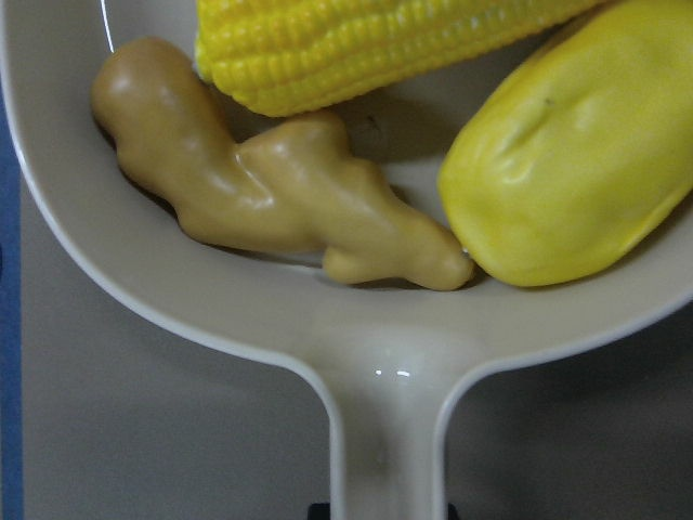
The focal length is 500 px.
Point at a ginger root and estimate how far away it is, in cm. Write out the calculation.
Position in the image: (287, 190)
Edge pixels: (91, 101), (472, 267)
Size in pixels = √((472 - 91)² + (267 - 101)²) = 416 px
Actual size ≈ 13.1 cm
Distance from the camera = focal length × actual size / size in pixels = 500 × 13.1 / 416 = 15.7 cm
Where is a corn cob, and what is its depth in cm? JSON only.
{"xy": [285, 56], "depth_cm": 14.1}
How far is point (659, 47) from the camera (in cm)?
12.7
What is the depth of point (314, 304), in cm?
16.0
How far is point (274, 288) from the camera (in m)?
0.163
